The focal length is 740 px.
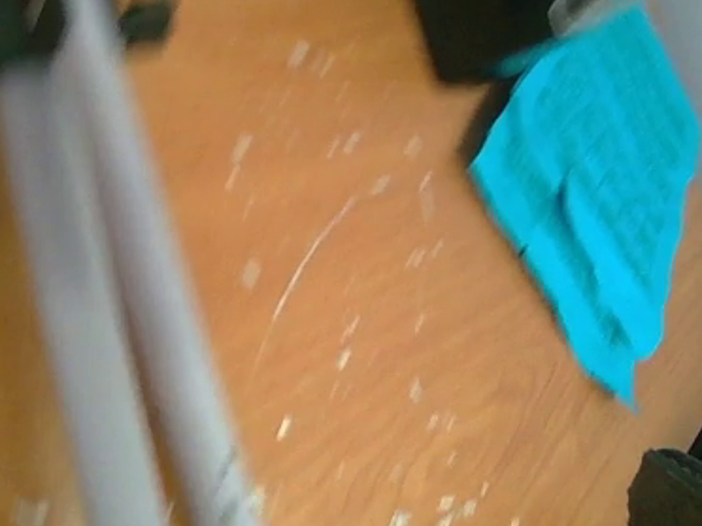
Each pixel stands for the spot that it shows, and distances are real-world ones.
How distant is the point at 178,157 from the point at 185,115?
0.051 feet

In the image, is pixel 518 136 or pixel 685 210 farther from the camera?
pixel 685 210

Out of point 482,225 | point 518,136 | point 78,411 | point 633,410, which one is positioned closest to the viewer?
point 78,411

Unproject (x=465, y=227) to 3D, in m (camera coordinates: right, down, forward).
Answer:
(0.056, -0.018, 0.375)

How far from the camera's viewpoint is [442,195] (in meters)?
0.36

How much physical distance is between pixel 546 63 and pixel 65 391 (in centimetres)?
38.1

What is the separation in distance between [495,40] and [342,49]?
0.254ft

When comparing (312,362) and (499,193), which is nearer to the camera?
(312,362)

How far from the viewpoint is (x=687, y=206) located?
25.74 inches

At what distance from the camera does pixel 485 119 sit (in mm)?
407

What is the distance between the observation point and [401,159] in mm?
340

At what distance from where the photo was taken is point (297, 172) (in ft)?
0.94

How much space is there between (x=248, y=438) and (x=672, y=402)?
410mm

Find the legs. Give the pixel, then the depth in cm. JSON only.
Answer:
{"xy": [112, 413], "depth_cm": 16.9}

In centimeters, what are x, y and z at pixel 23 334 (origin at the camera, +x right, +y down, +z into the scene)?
(-8.9, 2.0, 19.3)

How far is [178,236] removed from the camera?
237 mm

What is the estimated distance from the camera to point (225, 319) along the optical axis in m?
0.25

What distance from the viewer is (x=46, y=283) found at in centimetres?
16.8
